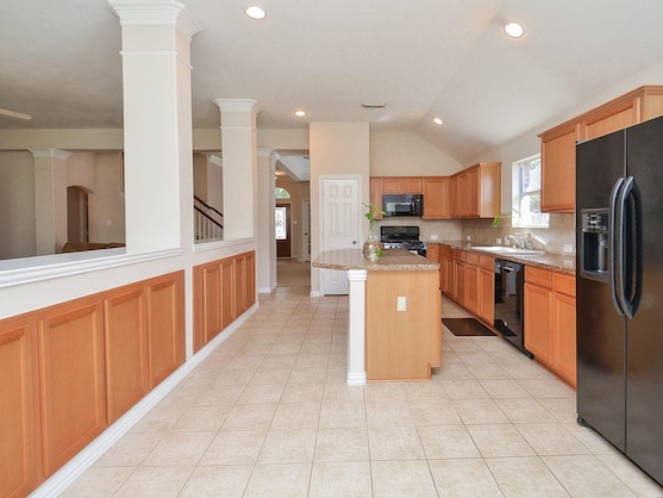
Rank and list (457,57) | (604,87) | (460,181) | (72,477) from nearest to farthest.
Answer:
(72,477) → (604,87) → (457,57) → (460,181)

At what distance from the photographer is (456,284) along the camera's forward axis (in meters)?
5.42

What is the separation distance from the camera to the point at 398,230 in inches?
272

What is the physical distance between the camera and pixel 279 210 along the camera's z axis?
43.3 feet

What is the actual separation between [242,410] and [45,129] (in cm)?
679

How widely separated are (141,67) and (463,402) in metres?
3.34

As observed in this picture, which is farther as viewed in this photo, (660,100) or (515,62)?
(515,62)

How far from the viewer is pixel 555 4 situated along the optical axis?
99.9 inches

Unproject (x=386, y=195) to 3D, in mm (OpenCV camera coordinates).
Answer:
(976, -933, 6739)

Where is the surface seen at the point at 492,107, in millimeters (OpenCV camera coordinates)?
(1920, -1679, 4494)

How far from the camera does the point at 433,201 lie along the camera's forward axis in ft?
22.2

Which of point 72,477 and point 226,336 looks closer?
point 72,477

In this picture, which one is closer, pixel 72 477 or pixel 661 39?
pixel 72 477

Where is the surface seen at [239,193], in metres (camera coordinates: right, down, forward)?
(-1.21, -0.74, 5.19)

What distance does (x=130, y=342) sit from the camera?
233 centimetres

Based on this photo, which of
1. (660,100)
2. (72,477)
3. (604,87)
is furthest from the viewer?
(604,87)

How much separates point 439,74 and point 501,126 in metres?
1.15

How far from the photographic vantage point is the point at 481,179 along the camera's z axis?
5.35 m

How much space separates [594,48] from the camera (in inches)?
108

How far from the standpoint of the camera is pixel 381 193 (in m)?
6.77

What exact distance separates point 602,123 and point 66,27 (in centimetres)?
433

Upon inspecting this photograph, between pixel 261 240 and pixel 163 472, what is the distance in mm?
5084

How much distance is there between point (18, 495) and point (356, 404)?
1.70 metres
